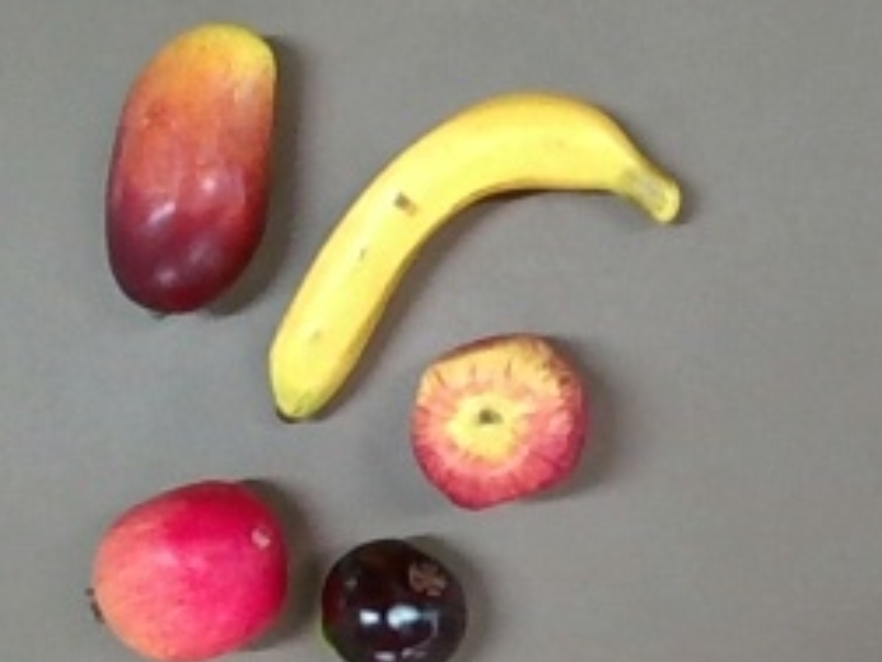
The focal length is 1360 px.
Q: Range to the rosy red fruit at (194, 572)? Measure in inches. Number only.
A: 21.5
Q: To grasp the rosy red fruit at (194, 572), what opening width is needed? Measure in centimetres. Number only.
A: 8.1
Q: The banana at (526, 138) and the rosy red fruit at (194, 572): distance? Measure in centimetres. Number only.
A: 22.0
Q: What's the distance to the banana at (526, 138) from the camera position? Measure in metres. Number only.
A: 0.544
